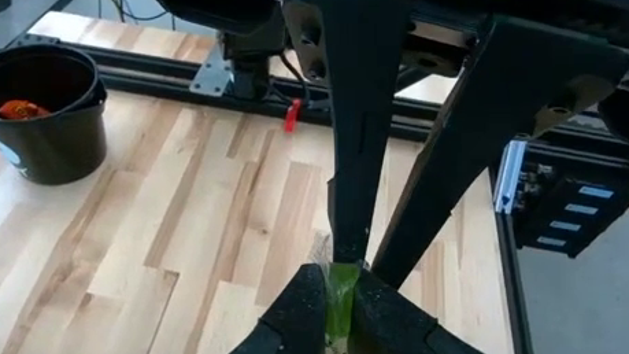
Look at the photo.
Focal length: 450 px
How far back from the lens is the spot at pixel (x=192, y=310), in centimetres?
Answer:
around 44.4 centimetres
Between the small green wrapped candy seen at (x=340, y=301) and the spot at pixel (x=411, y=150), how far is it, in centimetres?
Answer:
around 58.8 centimetres
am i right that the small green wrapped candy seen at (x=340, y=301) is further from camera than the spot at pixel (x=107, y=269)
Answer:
no
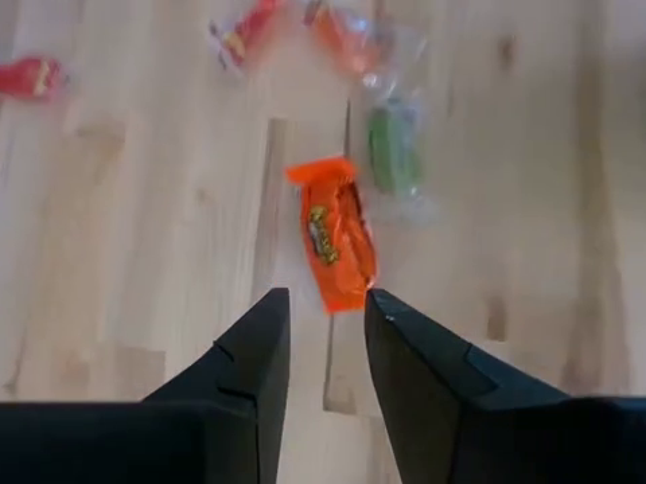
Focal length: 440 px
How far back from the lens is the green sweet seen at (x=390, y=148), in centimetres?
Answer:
around 22.5 centimetres
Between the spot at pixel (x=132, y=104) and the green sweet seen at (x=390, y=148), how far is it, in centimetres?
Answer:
around 15.7 centimetres
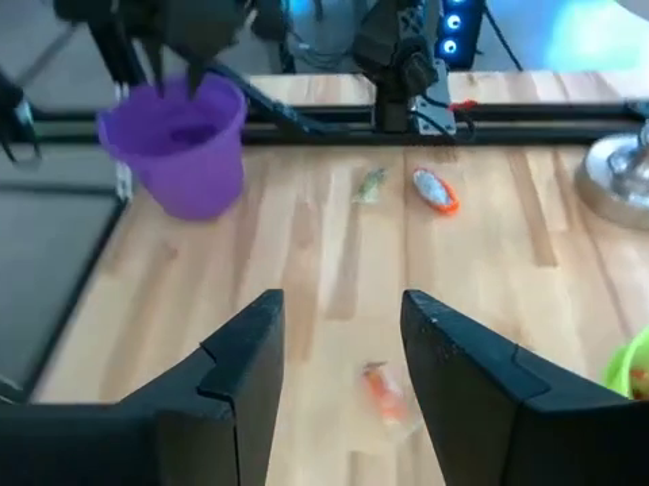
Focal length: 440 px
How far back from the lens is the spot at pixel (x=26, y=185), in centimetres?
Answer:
around 187.8 centimetres
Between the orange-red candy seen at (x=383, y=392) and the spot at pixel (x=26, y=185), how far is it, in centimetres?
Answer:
around 203.9 centimetres
